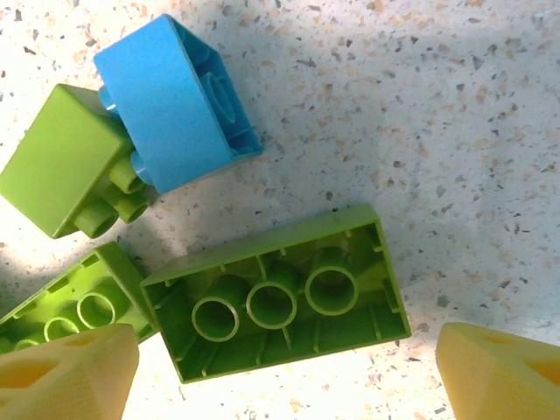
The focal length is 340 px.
**Question:** At what distance from the camera does the point at (447, 128) appear? Reply in plain English.
**Answer:** Seen from the camera, the point at (447, 128) lies at a depth of 0.093 m.

**Question:** From where this photo was taken, how far away is the lime-green rectangular brick located at (276, 302)? Reply in plain English.
**Answer:** The estimated depth of the lime-green rectangular brick located at (276, 302) from the camera is 0.097 m.

**Question:** Is the speckled tabletop located at (455, 131) farther from the camera than the blue brick located at (171, 101), or is it the other way around? Reply in plain English.
**Answer:** Measured from the camera, the farther of the speckled tabletop located at (455, 131) and the blue brick located at (171, 101) is the speckled tabletop.

**Question:** How much distance separates the camera from the small lime-green brick located at (61, 174)? Reply in plain English.
**Answer:** From the viewpoint of this photo, the small lime-green brick located at (61, 174) is 0.077 m away.

